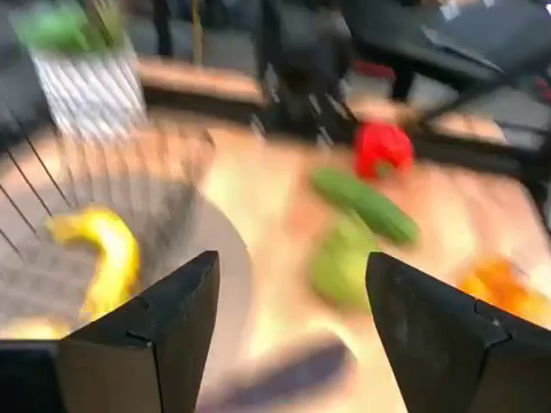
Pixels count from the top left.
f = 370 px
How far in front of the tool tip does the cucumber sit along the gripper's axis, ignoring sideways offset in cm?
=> About 32.9cm
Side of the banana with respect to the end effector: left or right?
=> Left
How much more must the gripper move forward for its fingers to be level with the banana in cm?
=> About 23.2cm
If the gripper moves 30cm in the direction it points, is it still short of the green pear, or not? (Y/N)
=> N
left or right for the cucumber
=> Right
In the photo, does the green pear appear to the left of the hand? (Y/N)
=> N
